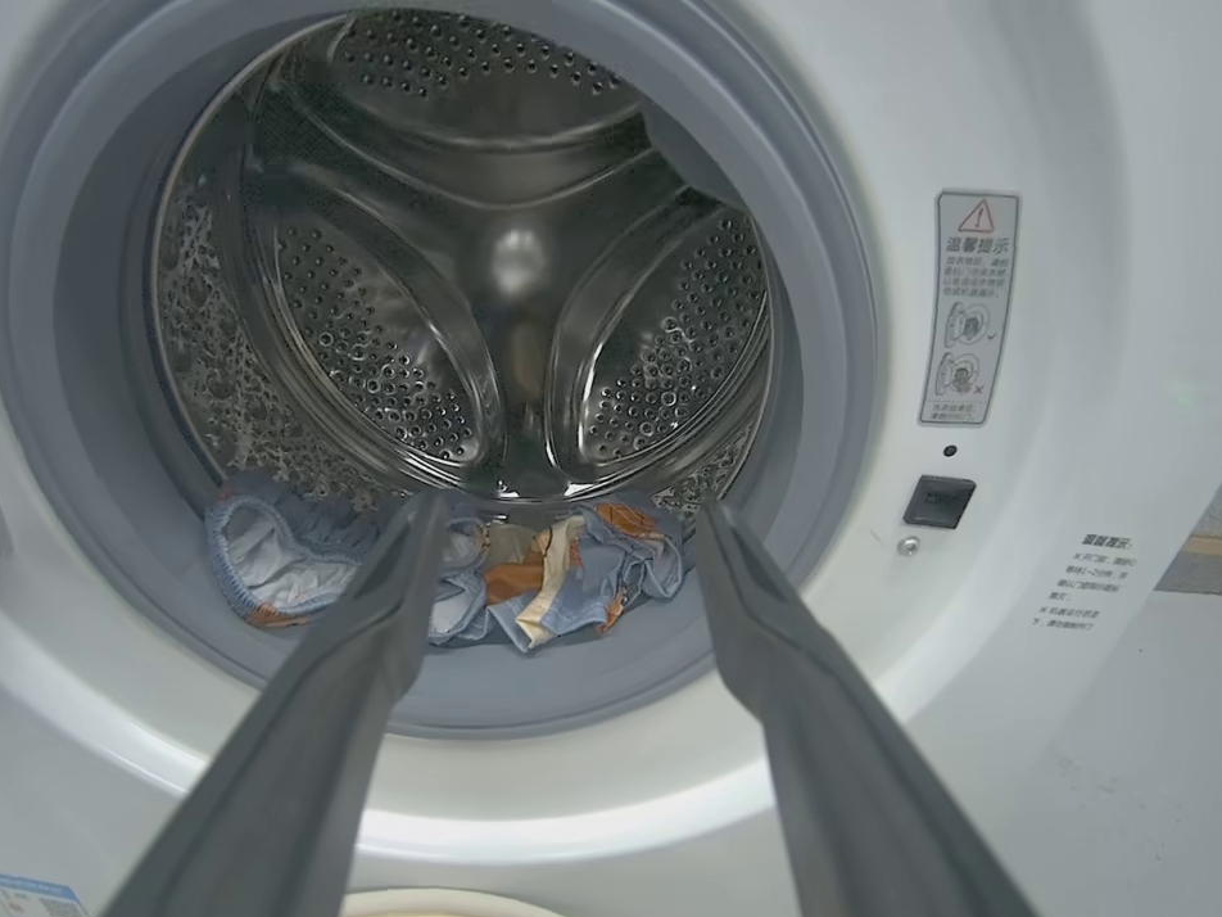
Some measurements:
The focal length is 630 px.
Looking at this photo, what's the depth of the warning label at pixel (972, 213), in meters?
roughly 0.202 meters

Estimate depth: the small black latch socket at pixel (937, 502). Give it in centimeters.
roughly 25.5 centimeters

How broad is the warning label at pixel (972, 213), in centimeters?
roughly 2.6 centimeters

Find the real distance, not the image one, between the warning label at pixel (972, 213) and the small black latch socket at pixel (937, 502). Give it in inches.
roughly 4.5 inches

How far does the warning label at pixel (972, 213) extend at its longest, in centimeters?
roughly 8.4 centimeters

